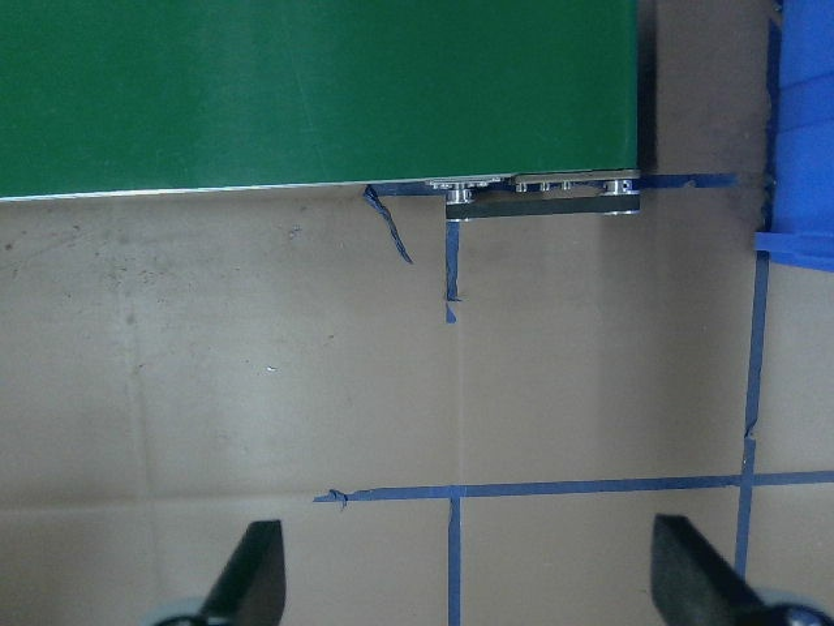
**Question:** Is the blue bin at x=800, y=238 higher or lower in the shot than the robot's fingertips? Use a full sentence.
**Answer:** In the shot, the blue bin at x=800, y=238 appears higher than the robot's fingertips.

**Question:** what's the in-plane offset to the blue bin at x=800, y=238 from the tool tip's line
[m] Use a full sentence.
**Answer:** The end effector points straight at the blue bin after shifting 0.244 metres right and 0.080 metres up.

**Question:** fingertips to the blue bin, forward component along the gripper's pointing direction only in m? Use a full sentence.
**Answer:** The forward distance from the fingertips along the gripper's pointing direction to the blue bin is 0.258 metres.

